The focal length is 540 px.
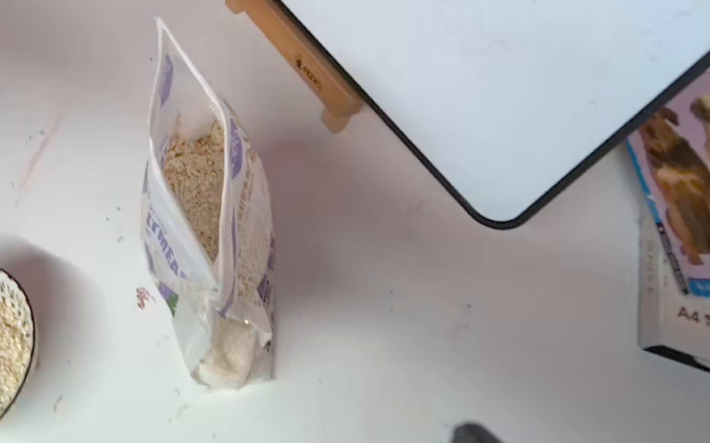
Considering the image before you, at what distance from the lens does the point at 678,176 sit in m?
0.48

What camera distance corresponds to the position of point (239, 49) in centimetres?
49.9

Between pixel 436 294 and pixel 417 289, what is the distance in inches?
0.54

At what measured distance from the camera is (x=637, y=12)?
0.33 meters

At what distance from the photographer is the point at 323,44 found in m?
0.45

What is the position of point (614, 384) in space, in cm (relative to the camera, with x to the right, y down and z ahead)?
(16.0, 9.7, 44.5)

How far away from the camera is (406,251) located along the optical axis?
17.87 inches

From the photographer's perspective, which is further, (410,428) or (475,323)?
(475,323)

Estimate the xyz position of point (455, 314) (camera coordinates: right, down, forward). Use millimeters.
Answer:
(64, 60, 443)

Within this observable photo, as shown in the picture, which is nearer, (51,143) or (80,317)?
(80,317)

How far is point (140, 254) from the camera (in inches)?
16.28

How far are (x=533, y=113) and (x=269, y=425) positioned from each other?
0.25 m

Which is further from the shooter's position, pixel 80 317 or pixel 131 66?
pixel 131 66

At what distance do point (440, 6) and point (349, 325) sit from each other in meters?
0.22

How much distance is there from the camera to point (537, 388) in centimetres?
43.4

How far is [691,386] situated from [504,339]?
0.11 metres

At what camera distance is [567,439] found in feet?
1.40
